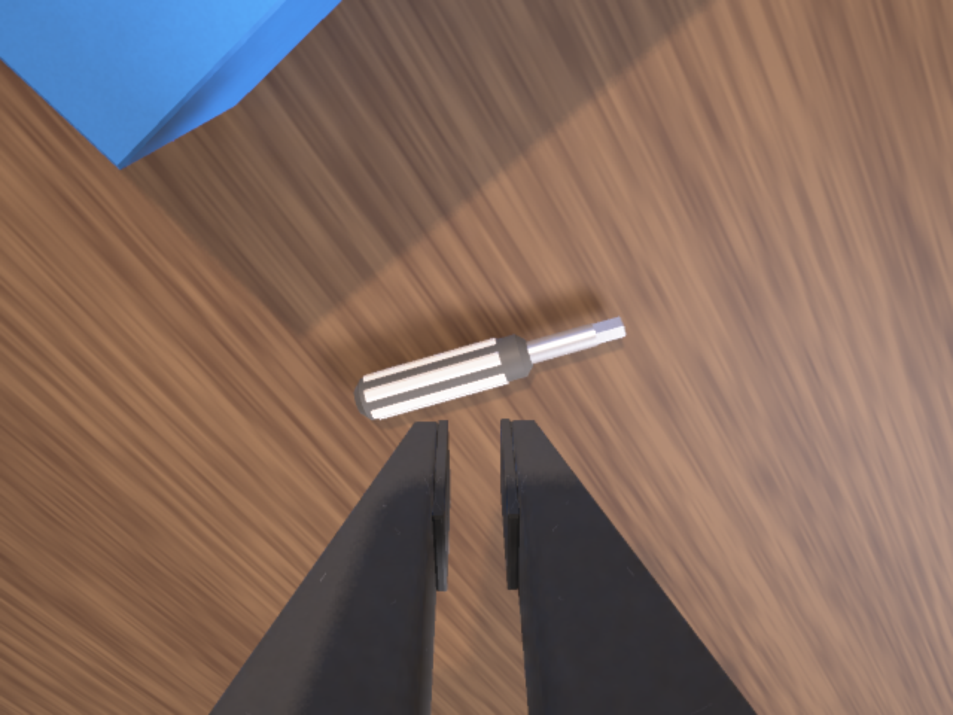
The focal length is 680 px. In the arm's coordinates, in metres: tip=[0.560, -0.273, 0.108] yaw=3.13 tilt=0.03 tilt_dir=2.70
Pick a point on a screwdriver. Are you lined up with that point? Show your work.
Screwdriver: at (471, 368)
Going straight down, the gripper lands at: (462, 245)
Error right in the image ≈ 0.001 m
Error up in the image ≈ -0.038 m
Image right, in the arm's axes = (cos(yaw), sin(yaw)) = (cos(3.13), sin(3.13)) = (-1.000, 0.012)
Image up, in the arm's axes = (-sin(yaw), cos(yaw)) = (-0.012, -1.000)
Move = error right · image right + error up · image up = 0.001 · (-1.000, 0.012) + (-0.038) · (-0.012, -1.000) = (-0.001, 0.038) m
New position = tip + move = (0.560, -0.273) + (-0.001, 0.038) = (0.559, -0.235) m
Length of the move = √((-0.001)² + 0.038²) = 0.038 m
Lined up (within 0.02 m)? 0.038 ≥ 0.02, so no
